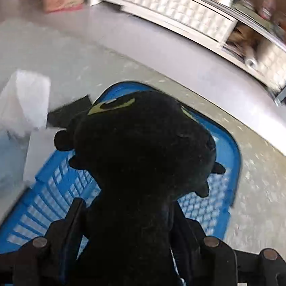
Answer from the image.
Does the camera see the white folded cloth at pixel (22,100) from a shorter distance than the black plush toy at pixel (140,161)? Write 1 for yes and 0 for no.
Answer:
0
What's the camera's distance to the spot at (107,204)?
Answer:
9.1cm
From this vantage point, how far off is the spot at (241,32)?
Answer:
136.1cm
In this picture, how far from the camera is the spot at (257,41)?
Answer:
141.1cm
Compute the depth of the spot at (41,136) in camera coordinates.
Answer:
31.0cm
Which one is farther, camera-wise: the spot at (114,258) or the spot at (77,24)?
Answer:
the spot at (77,24)
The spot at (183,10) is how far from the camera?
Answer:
124.3cm
